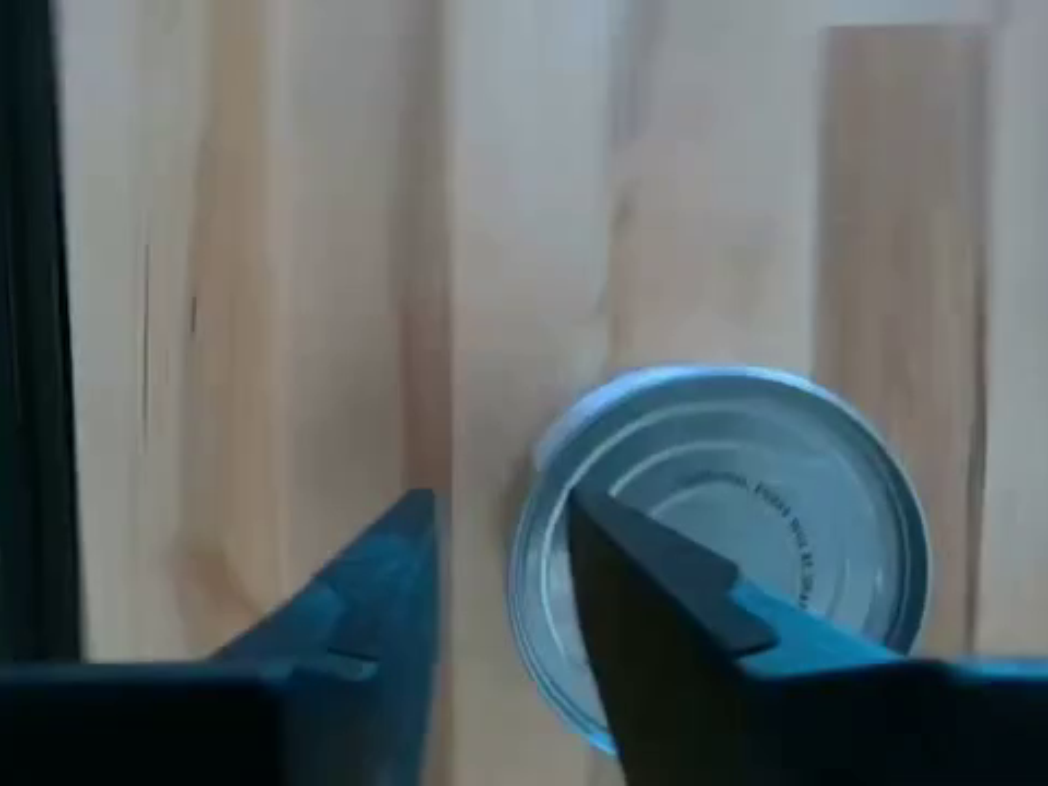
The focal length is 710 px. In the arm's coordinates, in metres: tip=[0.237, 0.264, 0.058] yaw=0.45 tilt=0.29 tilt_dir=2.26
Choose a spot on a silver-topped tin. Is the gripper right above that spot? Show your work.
Silver-topped tin: pixel (760, 525)
Going straight down, the gripper lands at: (509, 453)
Offset right in the image ~ 0.051 m
Offset up in the image ~ -0.010 m
Image right, in the arm's axes = (cos(yaw), sin(yaw)) = (cos(0.45), sin(0.45)) = (0.900, 0.435)
Image up, in the arm's axes = (-sin(yaw), cos(yaw)) = (-0.435, 0.900)
Move = offset right * image right + offset up * image up = 0.051 * (0.900, 0.435) + (-0.010) * (-0.435, 0.900) = (0.050, 0.013) m
Goal = tip + move = (0.237, 0.264) + (0.050, 0.013) = (0.287, 0.277) m
Distance to move = sqrt(0.050**2 + 0.013**2) = 0.052 m
Lined up (within 0.02 m)? 0.052 >= 0.02, so no
